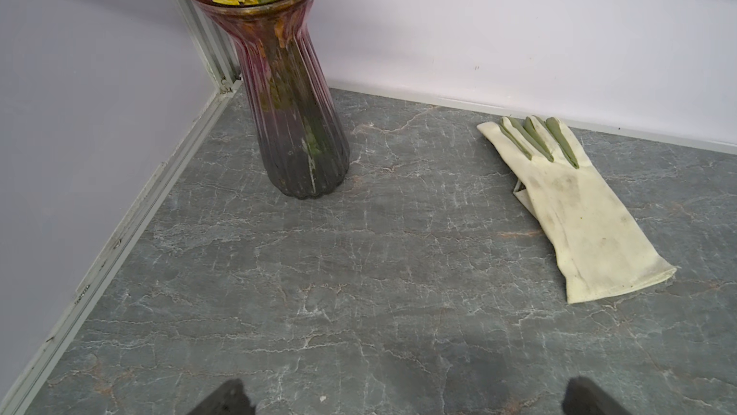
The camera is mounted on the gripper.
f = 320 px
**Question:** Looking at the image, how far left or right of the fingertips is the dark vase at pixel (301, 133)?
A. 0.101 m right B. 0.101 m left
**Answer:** B. 0.101 m left

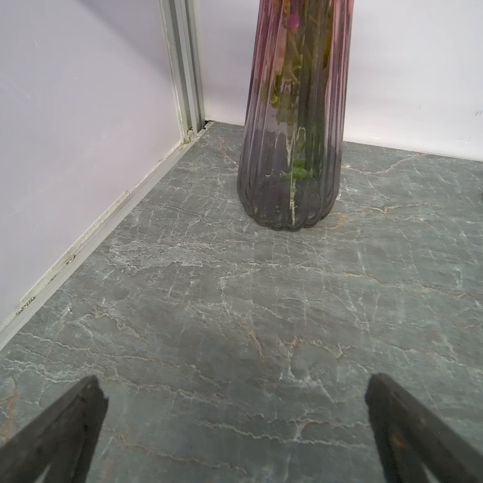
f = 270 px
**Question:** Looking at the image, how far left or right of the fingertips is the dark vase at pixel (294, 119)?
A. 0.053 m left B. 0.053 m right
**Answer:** B. 0.053 m right

